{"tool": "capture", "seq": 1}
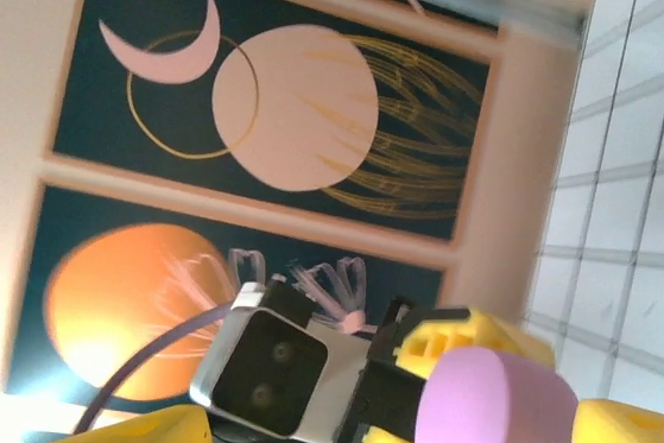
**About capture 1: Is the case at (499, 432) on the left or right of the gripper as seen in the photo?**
right

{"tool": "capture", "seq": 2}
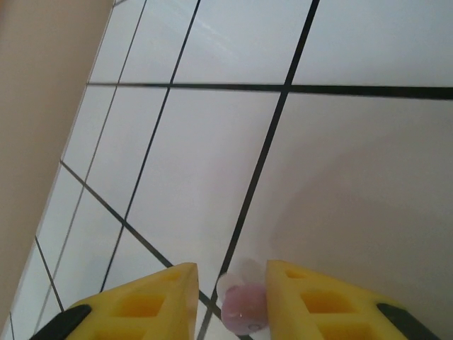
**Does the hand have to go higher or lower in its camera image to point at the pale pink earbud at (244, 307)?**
down

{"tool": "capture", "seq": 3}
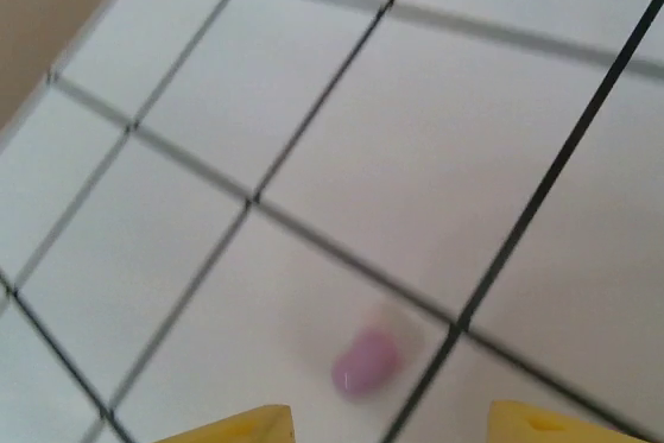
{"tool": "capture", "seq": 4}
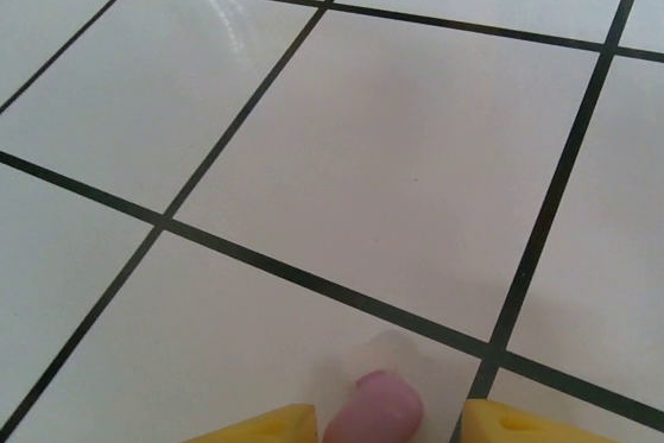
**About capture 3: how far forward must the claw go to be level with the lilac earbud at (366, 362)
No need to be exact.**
5 cm

